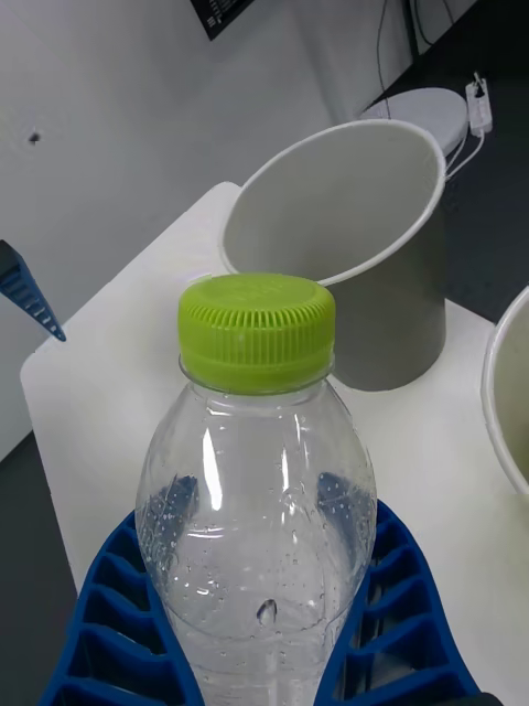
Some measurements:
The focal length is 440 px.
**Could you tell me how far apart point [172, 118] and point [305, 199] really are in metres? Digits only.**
1.39

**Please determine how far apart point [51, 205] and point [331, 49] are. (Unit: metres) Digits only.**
1.33

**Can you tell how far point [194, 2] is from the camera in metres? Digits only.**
1.17

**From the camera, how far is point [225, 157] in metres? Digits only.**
1.82

